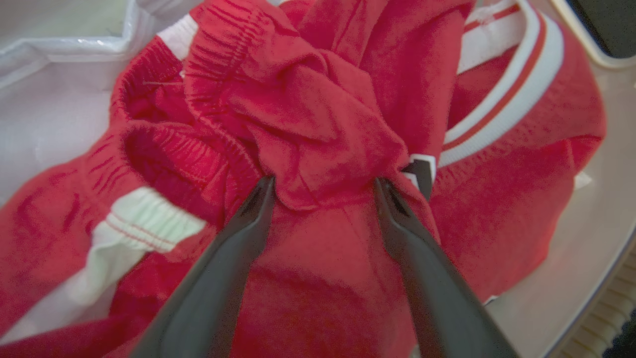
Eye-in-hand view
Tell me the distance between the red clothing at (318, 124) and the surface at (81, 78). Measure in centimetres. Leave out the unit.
10.7
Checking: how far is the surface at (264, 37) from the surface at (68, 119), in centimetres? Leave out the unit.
9.6
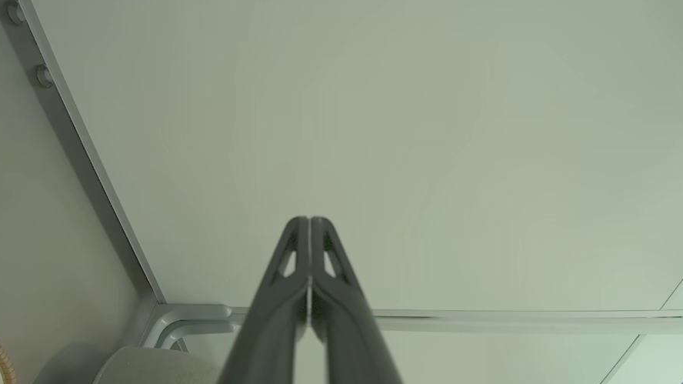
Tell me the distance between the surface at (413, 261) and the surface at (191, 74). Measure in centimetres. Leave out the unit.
53.6
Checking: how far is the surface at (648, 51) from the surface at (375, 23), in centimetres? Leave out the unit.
35.8
